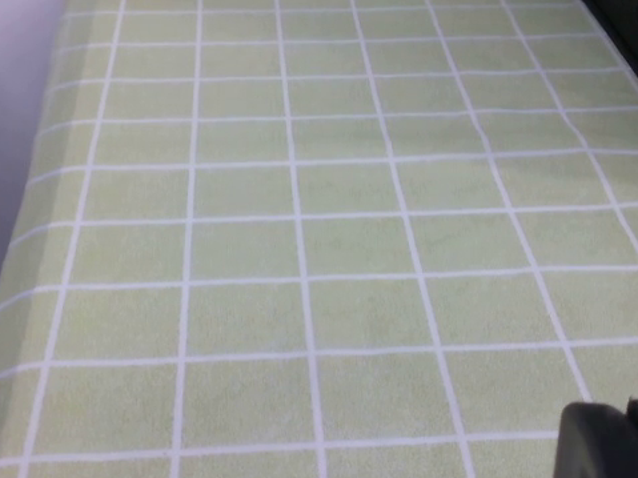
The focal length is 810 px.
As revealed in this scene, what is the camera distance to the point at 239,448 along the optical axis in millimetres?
261

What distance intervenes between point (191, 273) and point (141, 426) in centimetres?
7.5

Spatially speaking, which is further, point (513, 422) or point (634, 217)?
point (634, 217)

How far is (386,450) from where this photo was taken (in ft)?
0.854

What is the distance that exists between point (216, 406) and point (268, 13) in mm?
296

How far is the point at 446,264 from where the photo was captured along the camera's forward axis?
0.329m

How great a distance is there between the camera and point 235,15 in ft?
1.622

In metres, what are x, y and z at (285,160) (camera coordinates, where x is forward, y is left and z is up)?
(0.385, 0.016, 0.037)

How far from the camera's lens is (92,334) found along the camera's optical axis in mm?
299

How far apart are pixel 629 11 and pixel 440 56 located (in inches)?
4.00

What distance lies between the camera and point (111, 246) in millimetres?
337

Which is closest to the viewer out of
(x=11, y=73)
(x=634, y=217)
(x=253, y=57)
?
(x=634, y=217)

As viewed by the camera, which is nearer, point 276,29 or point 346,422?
point 346,422

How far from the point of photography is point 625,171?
374mm

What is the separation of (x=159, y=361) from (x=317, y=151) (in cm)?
14.4

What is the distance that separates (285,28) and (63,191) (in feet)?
0.598

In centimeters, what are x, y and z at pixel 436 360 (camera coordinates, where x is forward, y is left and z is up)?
(29.0, -4.2, -4.4)

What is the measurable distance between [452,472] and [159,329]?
0.118 m

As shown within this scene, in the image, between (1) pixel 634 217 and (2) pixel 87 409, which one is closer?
(2) pixel 87 409

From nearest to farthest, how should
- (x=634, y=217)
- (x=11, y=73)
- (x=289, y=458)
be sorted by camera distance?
(x=289, y=458)
(x=634, y=217)
(x=11, y=73)

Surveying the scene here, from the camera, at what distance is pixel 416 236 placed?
34.2 centimetres

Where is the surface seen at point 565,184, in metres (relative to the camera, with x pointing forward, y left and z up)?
(0.368, -0.111, 0.025)

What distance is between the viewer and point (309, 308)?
0.310 m
